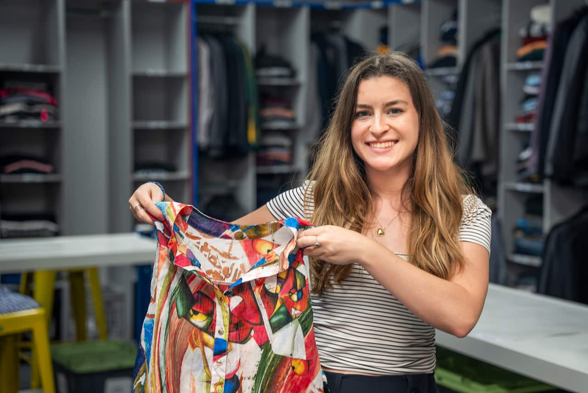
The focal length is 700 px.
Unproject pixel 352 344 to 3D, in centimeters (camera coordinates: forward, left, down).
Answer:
(156, -13, 33)

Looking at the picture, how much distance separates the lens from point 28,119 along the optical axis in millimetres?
4895

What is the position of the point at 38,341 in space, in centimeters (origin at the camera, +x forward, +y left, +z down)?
(269, 97, 55)

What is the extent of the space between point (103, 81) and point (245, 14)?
50.7 inches

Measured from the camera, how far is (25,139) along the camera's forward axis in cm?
530

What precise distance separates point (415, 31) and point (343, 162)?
4619 mm

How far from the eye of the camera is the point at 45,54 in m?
5.30

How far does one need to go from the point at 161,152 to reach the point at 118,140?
0.51 meters

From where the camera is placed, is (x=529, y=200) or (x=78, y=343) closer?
(x=78, y=343)

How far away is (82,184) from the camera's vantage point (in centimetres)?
569

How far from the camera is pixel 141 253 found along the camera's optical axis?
10.8 feet

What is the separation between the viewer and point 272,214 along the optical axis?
1765mm

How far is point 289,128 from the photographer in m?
6.11

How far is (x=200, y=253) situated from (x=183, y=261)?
6 centimetres

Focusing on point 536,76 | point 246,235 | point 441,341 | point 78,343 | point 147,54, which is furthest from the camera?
point 147,54

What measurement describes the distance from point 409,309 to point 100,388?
2148 mm

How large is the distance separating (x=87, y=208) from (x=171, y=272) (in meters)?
4.44

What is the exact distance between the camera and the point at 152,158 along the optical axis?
19.4 feet

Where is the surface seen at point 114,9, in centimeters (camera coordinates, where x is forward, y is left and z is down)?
(551, 141, -146)

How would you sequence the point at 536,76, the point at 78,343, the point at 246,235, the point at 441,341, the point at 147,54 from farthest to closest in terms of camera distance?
1. the point at 147,54
2. the point at 536,76
3. the point at 78,343
4. the point at 441,341
5. the point at 246,235

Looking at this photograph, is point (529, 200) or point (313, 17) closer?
point (529, 200)

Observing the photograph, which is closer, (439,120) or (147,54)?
(439,120)

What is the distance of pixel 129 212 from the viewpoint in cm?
541
